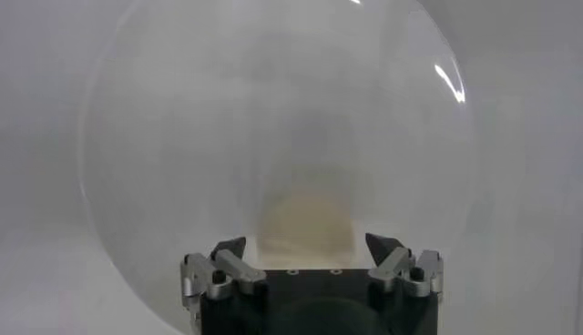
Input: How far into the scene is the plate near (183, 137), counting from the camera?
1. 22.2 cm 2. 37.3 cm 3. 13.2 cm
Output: 1
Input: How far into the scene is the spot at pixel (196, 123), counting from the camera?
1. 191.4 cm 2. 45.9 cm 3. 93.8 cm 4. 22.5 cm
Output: 4
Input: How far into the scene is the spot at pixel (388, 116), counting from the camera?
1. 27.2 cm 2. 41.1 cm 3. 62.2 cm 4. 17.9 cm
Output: 1
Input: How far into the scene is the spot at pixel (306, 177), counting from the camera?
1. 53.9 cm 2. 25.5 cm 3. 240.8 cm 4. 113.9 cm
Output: 2
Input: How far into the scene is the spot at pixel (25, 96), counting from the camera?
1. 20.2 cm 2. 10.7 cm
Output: 1
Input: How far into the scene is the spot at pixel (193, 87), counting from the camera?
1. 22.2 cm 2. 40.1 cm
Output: 1
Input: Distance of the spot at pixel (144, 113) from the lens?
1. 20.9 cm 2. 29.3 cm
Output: 1
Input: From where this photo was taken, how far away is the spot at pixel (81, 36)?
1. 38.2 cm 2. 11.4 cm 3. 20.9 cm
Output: 3
